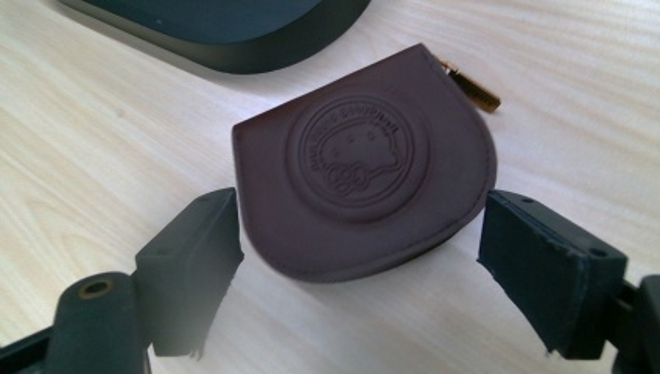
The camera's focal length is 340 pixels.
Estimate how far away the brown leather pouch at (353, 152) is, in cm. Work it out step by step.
True size ≈ 8.2 cm
Endpoints: (325, 87), (402, 261)
Size in the image = √((402 - 325)² + (261 - 87)²) = 190 px
Depth = focal length × true size / size in the image = 340 × 8.2 / 190 = 14.7 cm
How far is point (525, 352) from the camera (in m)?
0.135
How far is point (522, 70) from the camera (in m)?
0.159
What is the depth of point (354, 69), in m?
0.180
